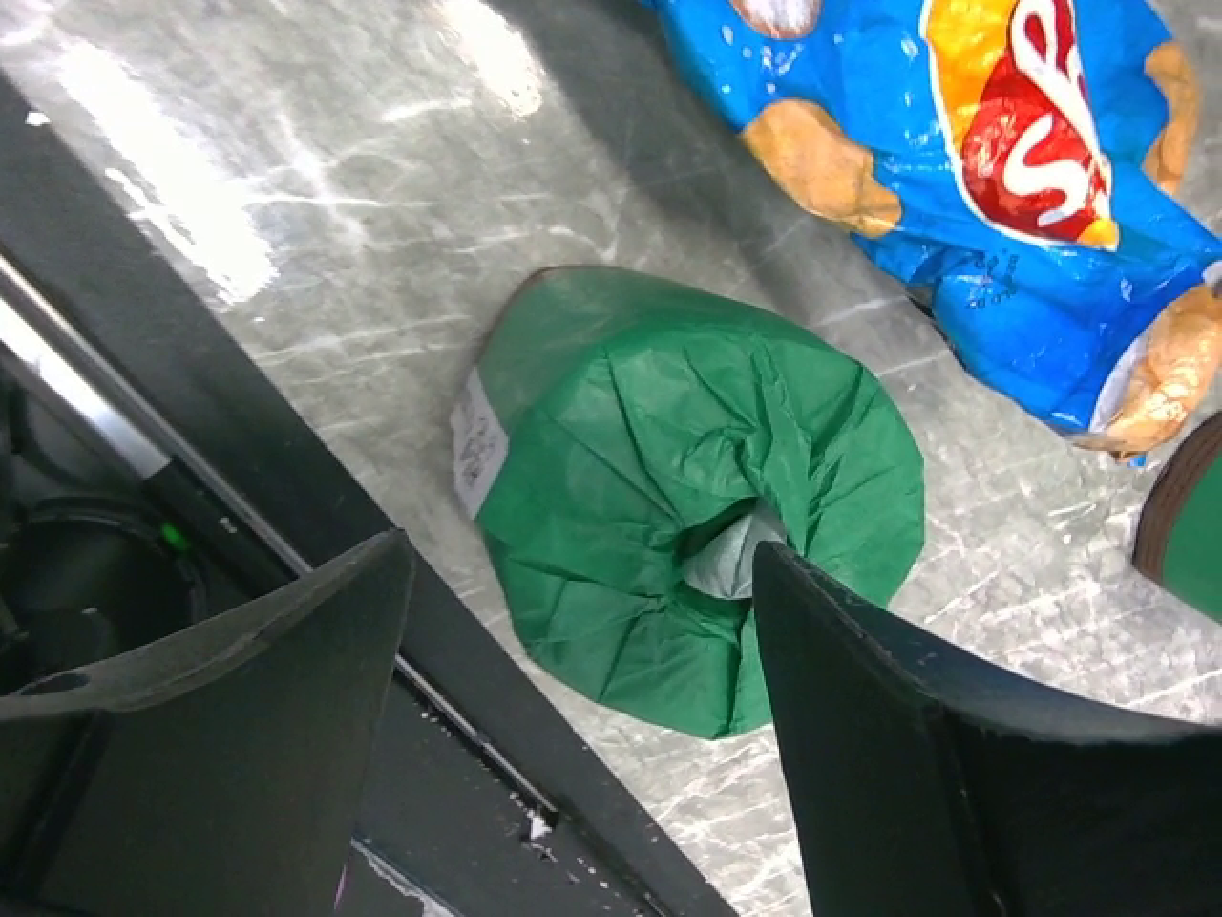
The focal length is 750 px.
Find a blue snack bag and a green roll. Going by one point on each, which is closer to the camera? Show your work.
Blue snack bag: at (995, 144), depth ≈ 19.4 cm
Green roll: at (652, 425), depth ≈ 15.6 cm
Depths: 15.6 < 19.4
Answer: green roll
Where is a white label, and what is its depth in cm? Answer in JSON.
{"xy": [482, 444], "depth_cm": 17.6}
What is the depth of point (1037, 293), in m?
0.21
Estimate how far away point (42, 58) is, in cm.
19.8
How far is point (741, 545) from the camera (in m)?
0.17
